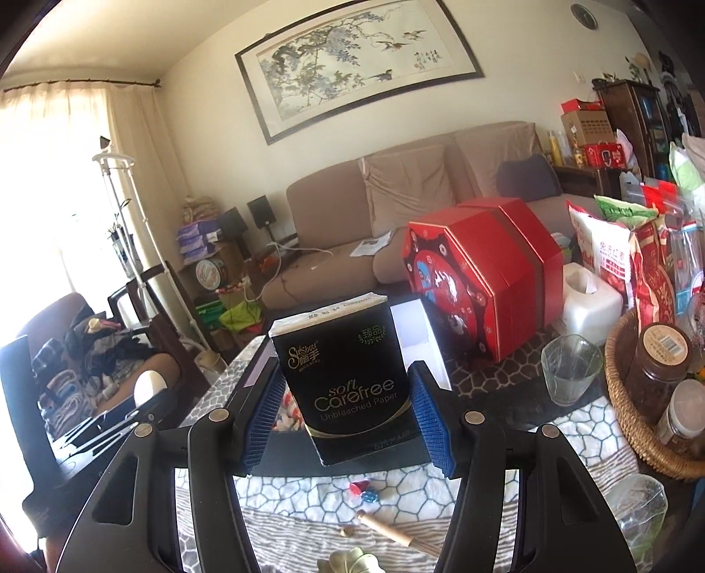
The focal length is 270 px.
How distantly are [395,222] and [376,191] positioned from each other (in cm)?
21.9

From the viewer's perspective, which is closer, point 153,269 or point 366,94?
point 153,269

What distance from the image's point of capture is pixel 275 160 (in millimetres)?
1846

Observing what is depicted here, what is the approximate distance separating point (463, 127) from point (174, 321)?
2.47 m

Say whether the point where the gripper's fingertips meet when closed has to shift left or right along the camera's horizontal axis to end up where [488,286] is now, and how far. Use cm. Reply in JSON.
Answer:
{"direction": "right", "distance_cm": 16.6}

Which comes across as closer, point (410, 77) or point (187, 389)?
point (187, 389)

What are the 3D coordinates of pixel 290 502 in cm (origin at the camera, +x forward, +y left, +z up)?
(29.7, 8.0, -30.1)

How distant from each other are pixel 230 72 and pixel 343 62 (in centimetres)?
97.7

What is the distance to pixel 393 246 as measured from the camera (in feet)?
4.04

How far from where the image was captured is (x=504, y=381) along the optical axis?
36.8 centimetres

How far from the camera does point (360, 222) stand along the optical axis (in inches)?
63.89

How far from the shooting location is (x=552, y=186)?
113.1 cm

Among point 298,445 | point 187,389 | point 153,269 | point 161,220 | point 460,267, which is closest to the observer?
point 298,445

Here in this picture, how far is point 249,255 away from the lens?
207.6 cm

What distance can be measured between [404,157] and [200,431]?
65.88 inches

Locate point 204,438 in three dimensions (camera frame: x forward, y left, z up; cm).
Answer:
(6.3, 4.1, -4.2)

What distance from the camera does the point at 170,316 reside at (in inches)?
65.57

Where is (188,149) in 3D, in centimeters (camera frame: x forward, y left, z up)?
(190.0, 142.5, 128.6)

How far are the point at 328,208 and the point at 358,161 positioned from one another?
1.188 feet

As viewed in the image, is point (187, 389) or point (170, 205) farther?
point (170, 205)

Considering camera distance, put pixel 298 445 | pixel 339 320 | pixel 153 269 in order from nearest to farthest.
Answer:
pixel 339 320 → pixel 298 445 → pixel 153 269

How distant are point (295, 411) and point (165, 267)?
133.6cm

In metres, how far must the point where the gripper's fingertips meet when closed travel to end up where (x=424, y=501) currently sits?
0.27

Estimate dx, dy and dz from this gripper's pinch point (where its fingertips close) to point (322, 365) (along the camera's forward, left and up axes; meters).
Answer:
(-0.020, 0.011, 0.006)

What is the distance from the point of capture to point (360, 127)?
164.5 centimetres

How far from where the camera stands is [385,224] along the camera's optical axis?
5.030ft

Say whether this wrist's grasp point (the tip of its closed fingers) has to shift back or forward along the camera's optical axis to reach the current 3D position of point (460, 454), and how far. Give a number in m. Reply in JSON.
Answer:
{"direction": "back", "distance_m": 0.067}
